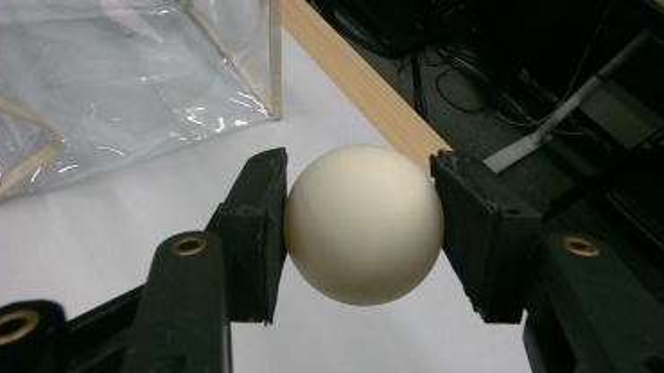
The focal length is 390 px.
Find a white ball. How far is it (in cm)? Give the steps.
Pixel: (363, 207)
Edges: (286, 225), (442, 225)
Size in pixels = 442 − 286 = 156 px
Actual size ≈ 3.5 cm
Depth = focal length × actual size ÷ size in pixels = 390 × 3.5 ÷ 156 = 8.8 cm
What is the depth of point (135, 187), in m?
0.312
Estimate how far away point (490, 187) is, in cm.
7.9
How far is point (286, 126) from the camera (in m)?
0.402
